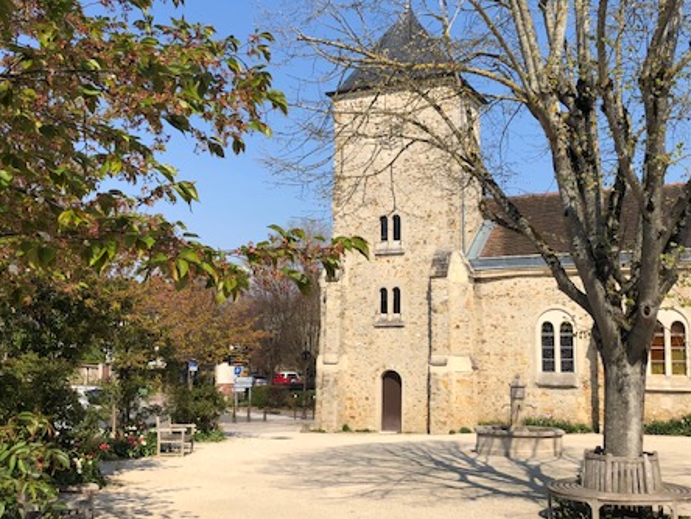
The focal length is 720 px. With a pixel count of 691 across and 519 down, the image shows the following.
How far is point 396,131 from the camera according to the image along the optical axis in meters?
10.1

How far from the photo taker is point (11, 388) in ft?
19.0

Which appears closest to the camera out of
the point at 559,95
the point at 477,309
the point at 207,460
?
the point at 559,95

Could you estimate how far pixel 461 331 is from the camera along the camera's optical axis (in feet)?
75.4

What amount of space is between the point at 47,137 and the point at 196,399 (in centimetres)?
1848

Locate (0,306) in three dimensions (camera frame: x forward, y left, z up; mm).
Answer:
(6266, 2899, -396)

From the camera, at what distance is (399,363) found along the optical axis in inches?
921

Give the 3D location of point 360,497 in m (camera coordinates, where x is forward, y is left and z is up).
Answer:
(10.91, -0.23, -3.61)

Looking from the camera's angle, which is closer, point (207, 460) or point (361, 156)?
point (207, 460)

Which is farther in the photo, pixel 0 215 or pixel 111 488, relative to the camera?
pixel 111 488

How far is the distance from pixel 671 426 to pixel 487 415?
5.46 metres

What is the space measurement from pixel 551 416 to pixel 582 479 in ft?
44.8

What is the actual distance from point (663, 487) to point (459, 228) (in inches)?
607

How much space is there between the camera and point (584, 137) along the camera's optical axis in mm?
8974

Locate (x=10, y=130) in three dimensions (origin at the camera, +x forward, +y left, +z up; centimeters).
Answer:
(372, 167, 64)

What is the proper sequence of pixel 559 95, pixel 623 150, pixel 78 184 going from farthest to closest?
pixel 559 95 → pixel 623 150 → pixel 78 184

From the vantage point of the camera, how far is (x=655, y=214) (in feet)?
26.6

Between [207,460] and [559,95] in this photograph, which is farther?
[207,460]

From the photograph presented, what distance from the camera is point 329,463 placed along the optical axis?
15.3m

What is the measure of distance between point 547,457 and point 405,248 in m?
10.2

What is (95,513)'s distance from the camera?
32.2 ft

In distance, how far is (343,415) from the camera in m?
24.1

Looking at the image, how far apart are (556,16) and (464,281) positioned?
14533 millimetres
